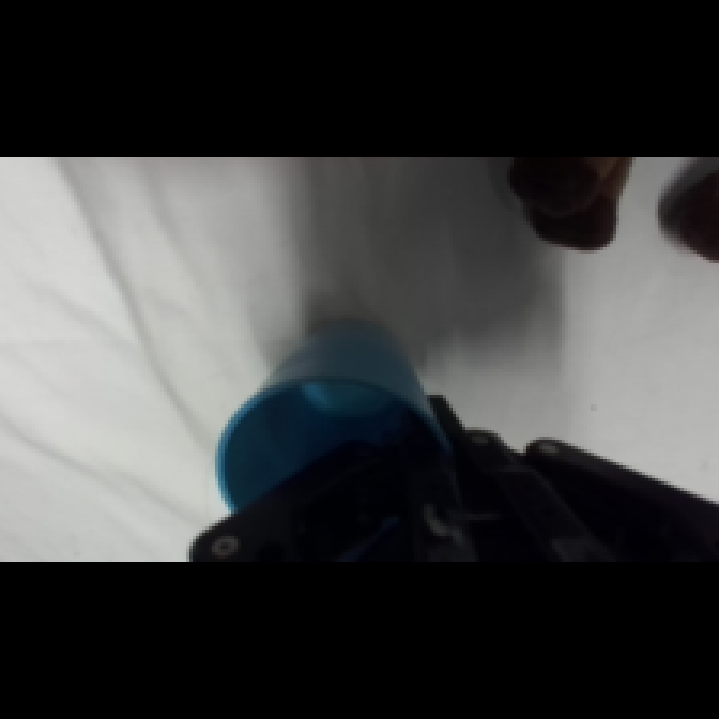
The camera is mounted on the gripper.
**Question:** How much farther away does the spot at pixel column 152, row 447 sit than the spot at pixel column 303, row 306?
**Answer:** Approximately 3.6 centimeters.

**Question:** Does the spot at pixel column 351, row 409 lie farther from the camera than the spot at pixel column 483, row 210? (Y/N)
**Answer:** Y.

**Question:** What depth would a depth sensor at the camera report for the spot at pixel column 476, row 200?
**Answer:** That's 16.8 centimeters.

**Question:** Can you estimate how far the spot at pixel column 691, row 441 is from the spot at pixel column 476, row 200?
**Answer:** About 18.3 centimeters.

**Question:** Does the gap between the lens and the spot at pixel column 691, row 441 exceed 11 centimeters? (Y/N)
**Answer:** Y.

